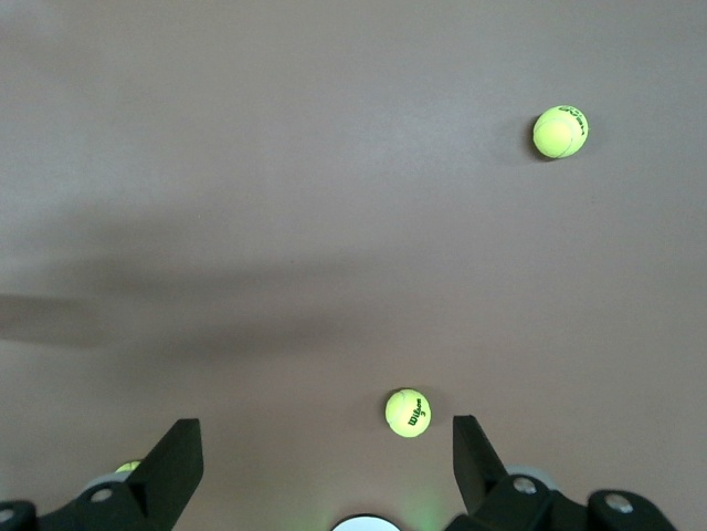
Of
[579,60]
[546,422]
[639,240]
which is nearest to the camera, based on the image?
[579,60]

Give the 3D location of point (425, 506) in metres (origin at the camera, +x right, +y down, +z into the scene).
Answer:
(0.118, 0.405, 0.720)

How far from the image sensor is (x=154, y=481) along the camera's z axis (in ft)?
0.38

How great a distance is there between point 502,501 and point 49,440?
2.837 ft

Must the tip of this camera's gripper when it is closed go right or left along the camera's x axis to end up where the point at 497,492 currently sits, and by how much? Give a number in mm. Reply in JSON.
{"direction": "right", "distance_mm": 46}

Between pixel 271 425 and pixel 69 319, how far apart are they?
0.37 metres

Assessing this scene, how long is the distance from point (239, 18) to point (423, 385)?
0.60m

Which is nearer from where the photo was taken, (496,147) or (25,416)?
(496,147)

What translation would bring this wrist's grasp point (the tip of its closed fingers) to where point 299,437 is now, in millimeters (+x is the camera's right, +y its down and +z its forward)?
(-82, 221, 539)

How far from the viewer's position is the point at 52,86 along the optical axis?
24.14 inches

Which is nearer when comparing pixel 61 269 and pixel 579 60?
pixel 579 60

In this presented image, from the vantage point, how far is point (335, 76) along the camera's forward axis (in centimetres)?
59.9

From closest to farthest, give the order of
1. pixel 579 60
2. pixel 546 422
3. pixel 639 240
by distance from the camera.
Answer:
pixel 579 60 < pixel 639 240 < pixel 546 422

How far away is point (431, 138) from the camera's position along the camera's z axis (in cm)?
61.0

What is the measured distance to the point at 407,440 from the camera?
0.70 meters

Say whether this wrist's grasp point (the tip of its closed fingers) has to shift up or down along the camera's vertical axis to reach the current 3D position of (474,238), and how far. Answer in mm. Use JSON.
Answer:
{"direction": "up", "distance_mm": 103}

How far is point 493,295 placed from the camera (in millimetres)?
649

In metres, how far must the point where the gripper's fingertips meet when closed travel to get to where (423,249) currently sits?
0.50

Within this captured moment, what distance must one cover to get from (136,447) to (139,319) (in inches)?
8.97

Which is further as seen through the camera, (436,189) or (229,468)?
(229,468)

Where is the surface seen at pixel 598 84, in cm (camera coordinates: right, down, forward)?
(33.7, -25.4, 58.9)

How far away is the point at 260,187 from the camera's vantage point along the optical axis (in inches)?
24.82

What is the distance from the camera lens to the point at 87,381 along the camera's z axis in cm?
69.7

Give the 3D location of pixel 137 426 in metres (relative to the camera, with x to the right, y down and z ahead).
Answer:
(-0.365, 0.266, 0.709)

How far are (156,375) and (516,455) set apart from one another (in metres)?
0.60

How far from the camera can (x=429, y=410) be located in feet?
2.13

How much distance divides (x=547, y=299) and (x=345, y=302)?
30.8 centimetres
